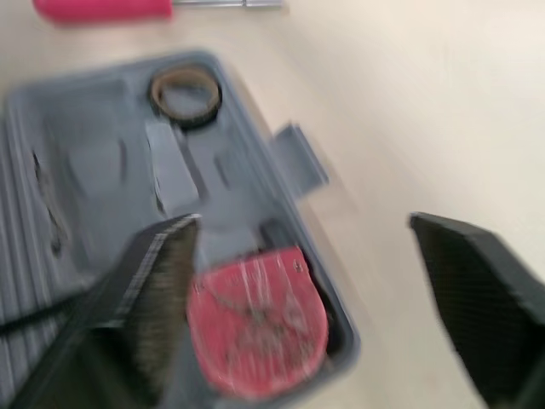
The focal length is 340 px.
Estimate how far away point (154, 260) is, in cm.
6.7
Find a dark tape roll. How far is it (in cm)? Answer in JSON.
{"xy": [190, 76], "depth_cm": 20.1}
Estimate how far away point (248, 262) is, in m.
0.15
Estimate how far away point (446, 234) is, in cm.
8.1
